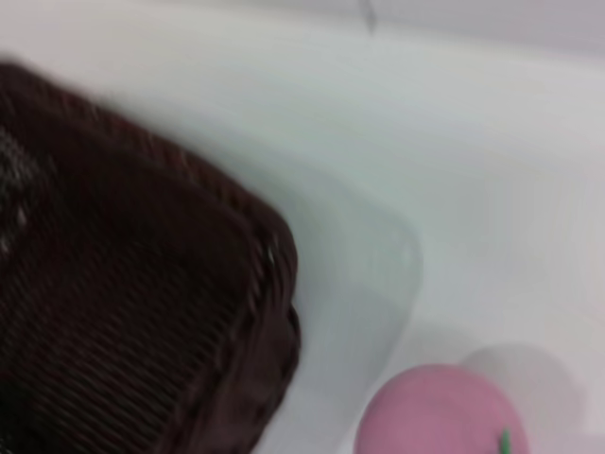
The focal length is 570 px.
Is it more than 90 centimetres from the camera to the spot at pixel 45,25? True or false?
false
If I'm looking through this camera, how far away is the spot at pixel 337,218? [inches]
Estimated at 17.1 inches.
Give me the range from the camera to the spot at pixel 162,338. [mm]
It's roughly 457 millimetres from the lens.
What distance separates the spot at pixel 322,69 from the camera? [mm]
Its depth is about 479 millimetres.
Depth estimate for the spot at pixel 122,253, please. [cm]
The depth is 49.7 centimetres.
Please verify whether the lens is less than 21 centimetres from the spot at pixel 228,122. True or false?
false
